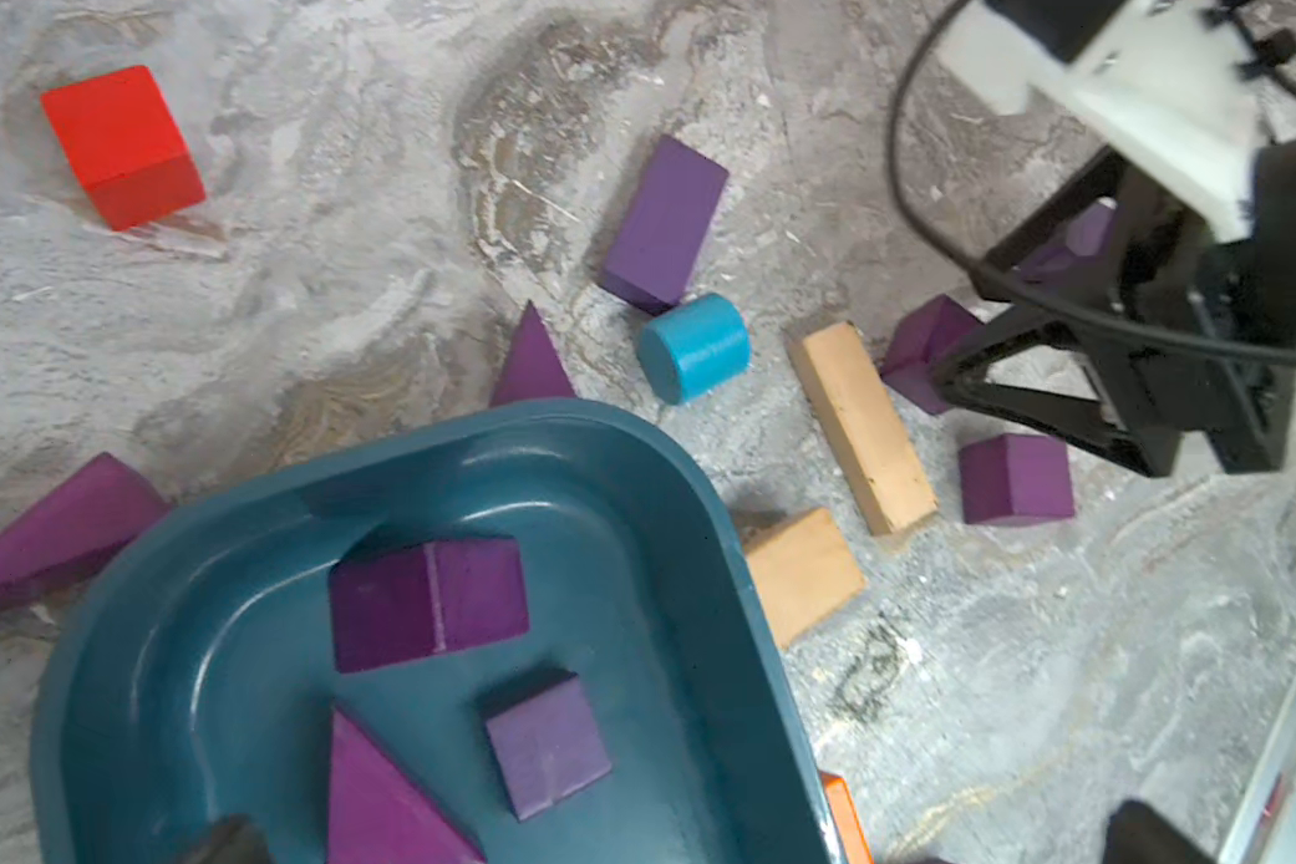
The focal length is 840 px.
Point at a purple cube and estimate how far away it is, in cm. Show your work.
Pixel: (545, 736)
Endpoints: (523, 701), (572, 795)
Apparent size = sqrt((572 - 523)^2 + (795 - 701)^2) = 106 px
True size: about 2.9 cm
Distance from the camera = focal length * true size / apparent size = 840 * 2.9 / 106 = 23.0 cm
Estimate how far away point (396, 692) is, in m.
0.248
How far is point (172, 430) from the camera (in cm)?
25.0
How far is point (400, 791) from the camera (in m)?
0.216
